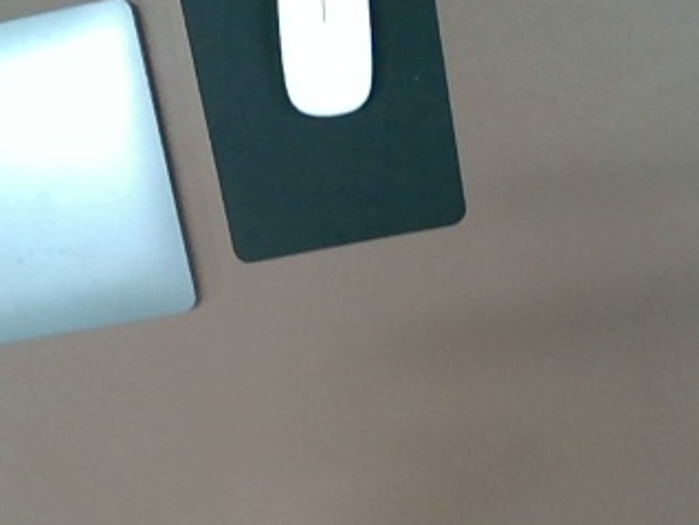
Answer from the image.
Guess how far the mouse at column 324, row 23 is from the lens. I need it in centimetres. Just the number. -> 55.8
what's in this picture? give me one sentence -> a white computer mouse sits on a dark mouse pad next to a flat silver object that looks like a closed laptop, all on a plain brownish surface.
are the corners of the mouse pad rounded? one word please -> yes
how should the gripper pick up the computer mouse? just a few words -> grip it gently by its sides
